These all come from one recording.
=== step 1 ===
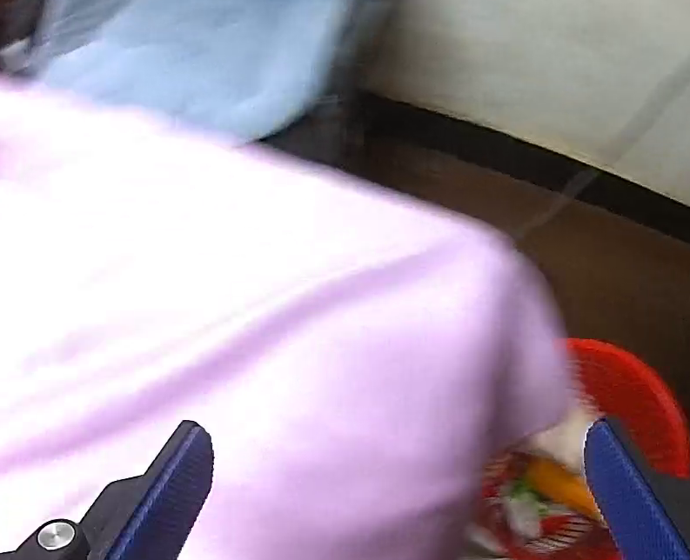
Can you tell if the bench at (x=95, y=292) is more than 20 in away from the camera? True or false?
False
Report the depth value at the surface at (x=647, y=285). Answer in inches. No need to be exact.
43 in
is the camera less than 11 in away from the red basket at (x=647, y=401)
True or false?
False
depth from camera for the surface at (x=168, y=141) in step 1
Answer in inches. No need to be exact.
10 in
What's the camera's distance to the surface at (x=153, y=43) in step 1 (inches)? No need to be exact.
29 in
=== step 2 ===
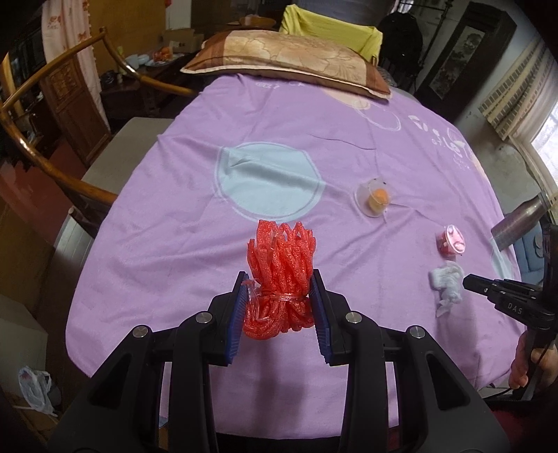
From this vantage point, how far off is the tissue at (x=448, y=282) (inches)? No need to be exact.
10 in
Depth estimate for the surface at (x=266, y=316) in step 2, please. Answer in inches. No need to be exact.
4 in
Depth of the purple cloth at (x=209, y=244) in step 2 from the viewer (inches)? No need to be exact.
9 in
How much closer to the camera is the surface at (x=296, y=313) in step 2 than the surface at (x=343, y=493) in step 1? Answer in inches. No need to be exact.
3 in
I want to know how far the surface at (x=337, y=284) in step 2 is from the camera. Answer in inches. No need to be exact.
9 in
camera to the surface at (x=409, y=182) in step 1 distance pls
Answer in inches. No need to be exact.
48 in
